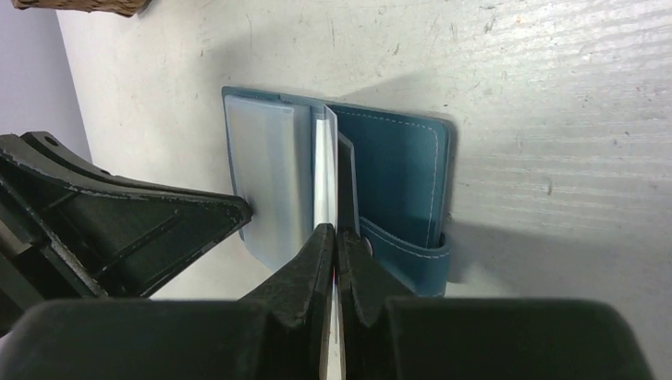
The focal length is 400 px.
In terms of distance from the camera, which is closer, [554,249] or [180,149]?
[554,249]

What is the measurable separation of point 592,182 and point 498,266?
0.042 meters

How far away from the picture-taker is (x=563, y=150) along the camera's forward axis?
11.1cm

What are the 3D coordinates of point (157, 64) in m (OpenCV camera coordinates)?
(-0.148, -0.104, 0.333)

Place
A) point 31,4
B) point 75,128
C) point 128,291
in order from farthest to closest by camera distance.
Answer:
1. point 75,128
2. point 31,4
3. point 128,291

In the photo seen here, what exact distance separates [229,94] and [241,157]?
46 mm

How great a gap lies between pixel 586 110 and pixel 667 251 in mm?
41

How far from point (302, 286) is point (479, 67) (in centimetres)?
8.7

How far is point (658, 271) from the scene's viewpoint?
0.100m

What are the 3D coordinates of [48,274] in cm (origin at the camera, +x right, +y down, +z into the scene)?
(-13.3, 3.9, 18.7)

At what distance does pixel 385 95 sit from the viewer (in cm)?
15.6

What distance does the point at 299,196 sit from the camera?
19.3 cm

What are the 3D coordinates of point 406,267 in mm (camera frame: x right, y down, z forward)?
(27, 29, 151)

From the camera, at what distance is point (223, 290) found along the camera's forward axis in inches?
13.22

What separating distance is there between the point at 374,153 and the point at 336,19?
58 mm

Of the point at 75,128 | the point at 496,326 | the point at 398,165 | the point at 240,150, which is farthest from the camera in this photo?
the point at 75,128

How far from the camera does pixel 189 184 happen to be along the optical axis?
33.9cm

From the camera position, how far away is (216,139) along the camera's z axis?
28.0 centimetres

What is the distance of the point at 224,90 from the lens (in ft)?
0.834

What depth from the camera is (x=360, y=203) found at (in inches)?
6.90

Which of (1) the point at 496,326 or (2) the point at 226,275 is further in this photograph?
(2) the point at 226,275

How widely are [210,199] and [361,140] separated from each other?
0.096m

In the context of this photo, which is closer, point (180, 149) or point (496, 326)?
point (496, 326)
